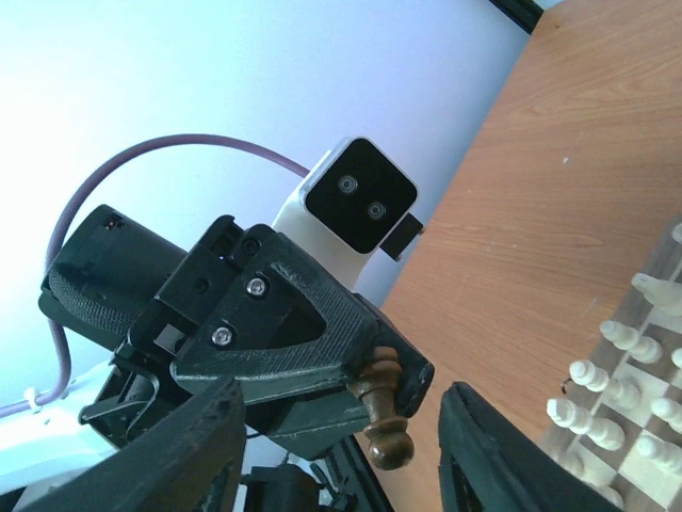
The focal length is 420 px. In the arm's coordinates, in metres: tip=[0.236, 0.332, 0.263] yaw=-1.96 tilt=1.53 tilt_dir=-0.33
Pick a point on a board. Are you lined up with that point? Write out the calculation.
Board: at (645, 488)
Going straight down, the gripper lands at: (373, 408)
Offset right in the image ≈ -0.036 m (measured in the arm's xy plane; from this camera angle, the point appears right of the landing spot)
Offset up in the image ≈ 0.065 m (measured in the arm's xy plane; from this camera angle, the point appears below the landing spot)
Image right, in the arm's axes = (cos(yaw), sin(yaw)) = (cos(-1.96), sin(-1.96)) = (-0.379, -0.925)
Image up, in the arm's axes = (-sin(yaw), cos(yaw)) = (0.925, -0.379)
Move = offset right * image right + offset up * image up = -0.036 * (-0.379, -0.925) + 0.065 * (0.925, -0.379) = (0.074, 0.009) m
New position = tip + move = (0.236, 0.332) + (0.074, 0.009) = (0.310, 0.341) m
Length of the move = sqrt(0.074^2 + 0.009^2) = 0.075 m
Lined up (within 0.02 m)? 0.075 >= 0.02, so no
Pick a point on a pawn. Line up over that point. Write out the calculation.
Pawn: at (664, 293)
Going straight down, the gripper lands at: (373, 408)
Offset right in the image ≈ 0.045 m
Offset up in the image ≈ 0.135 m
Image right, in the arm's axes = (cos(yaw), sin(yaw)) = (cos(-1.96), sin(-1.96)) = (-0.379, -0.925)
Image up, in the arm's axes = (-sin(yaw), cos(yaw)) = (0.925, -0.379)
Move = offset right * image right + offset up * image up = 0.045 * (-0.379, -0.925) + 0.135 * (0.925, -0.379) = (0.108, -0.093) m
New position = tip + move = (0.236, 0.332) + (0.108, -0.093) = (0.344, 0.239) m
Length of the move = sqrt(0.108^2 + (-0.093)^2) = 0.143 m
Lined up before moving (within 0.02 m)? 0.143 >= 0.02, so no
